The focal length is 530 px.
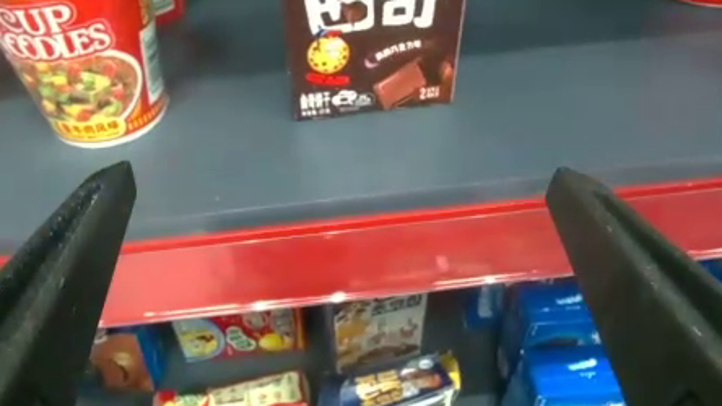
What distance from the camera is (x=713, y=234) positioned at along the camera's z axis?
27.3cm

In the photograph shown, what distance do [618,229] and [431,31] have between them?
0.20 m

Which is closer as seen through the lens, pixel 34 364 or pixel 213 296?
pixel 34 364

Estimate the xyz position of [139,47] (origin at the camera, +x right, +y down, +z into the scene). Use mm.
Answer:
(-112, -78, 261)

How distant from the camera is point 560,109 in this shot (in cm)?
31.5

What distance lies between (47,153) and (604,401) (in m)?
0.49

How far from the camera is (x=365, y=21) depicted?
269mm

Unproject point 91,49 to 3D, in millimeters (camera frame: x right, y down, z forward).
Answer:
(-127, -73, 243)

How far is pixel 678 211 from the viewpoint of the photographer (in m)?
0.26

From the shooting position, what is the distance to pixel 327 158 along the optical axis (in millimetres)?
276

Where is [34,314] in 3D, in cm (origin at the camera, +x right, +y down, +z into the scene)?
(-4.8, 1.7, 7.4)

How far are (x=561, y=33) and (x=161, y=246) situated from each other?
0.30m

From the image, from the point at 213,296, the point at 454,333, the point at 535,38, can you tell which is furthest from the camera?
the point at 454,333

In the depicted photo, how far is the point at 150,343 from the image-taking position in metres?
0.56

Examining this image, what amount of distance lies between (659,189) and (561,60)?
0.13 meters

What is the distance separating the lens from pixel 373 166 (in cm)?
27.0

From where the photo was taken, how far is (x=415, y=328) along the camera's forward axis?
1.911ft

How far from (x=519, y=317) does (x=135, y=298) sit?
418 mm

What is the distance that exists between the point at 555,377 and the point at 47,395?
1.653 ft

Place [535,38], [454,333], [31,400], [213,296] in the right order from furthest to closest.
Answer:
1. [454,333]
2. [535,38]
3. [213,296]
4. [31,400]

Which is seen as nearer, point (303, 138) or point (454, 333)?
point (303, 138)

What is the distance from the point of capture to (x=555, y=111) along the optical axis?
12.32 inches

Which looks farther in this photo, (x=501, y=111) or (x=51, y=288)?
(x=501, y=111)
